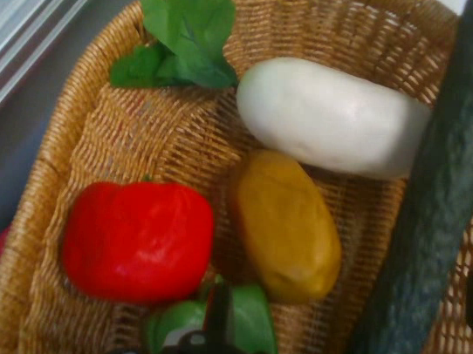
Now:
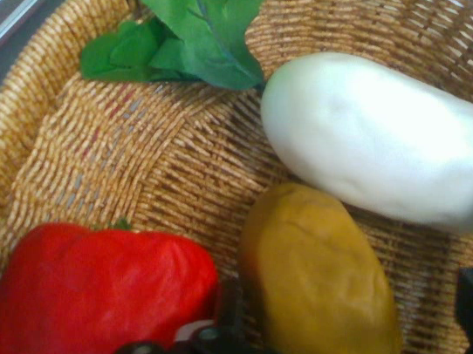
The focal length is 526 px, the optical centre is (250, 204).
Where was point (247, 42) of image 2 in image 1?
[224, 54]
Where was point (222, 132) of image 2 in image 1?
[210, 121]
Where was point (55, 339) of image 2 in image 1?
[110, 250]
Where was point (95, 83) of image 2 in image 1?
[119, 89]
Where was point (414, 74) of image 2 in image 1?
[349, 70]
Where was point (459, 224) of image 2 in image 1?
[380, 171]
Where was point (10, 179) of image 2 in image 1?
[69, 154]
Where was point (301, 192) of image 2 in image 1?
[267, 152]
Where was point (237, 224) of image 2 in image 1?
[226, 185]
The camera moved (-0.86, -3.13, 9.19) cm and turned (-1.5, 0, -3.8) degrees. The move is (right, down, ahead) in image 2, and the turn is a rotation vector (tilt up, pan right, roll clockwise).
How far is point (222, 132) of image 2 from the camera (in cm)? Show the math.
Match in image 1: (210, 121)
Lens distortion: small
Corrected for the turn = (210, 121) rotated by (1.5, 0, 3.8) degrees = (216, 104)
Parallax in y = 104 - 132 = -28 px
Pixels from centre = 104 - 204 = -100 px
Depth = (focal length · move down - pixels from centre · move ahead) / parallax = (526 · (-3.13) - (-100) · 9.19) / (-28) = (-1646.38 - (-919)) / (-28) = -727.38 / (-28) = 26.0 cm
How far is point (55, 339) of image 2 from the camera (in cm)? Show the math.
Match in image 1: (110, 250)
Lens distortion: small
Corrected for the turn = (110, 250) rotated by (1.5, 0, 3.8) degrees = (108, 227)
Parallax in y = 227 - 339 = -112 px
Pixels from centre = 227 - 204 = 23 px
Depth = (focal length · move down - pixels from centre · move ahead) / parallax = (526 · (-3.13) - 23 · 9.19) / (-112) = (-1646.38 - 211.37) / (-112) = -1857.75 / (-112) = 16.6 cm
